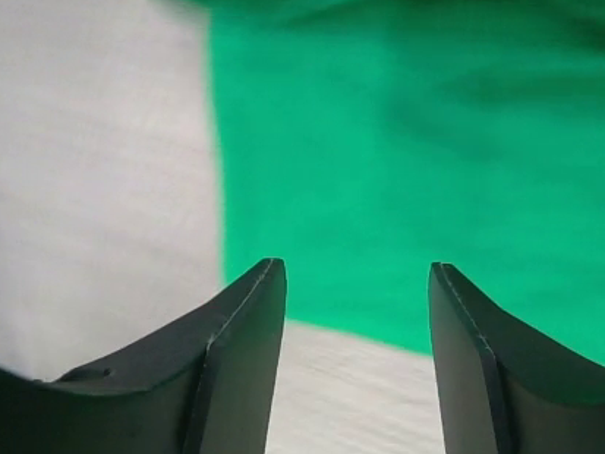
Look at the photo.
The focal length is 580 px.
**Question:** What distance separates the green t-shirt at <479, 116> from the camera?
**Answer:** 20.6 cm.

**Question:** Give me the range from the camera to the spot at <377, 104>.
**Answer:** 22.3 cm.

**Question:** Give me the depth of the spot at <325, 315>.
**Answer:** 28.8 cm.

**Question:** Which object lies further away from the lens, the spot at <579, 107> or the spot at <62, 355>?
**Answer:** The spot at <62, 355>.

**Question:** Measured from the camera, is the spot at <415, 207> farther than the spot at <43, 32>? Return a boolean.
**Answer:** False

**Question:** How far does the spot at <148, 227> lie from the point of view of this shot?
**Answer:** 32.2 cm.

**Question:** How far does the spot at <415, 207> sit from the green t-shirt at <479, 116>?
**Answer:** 4.9 cm.

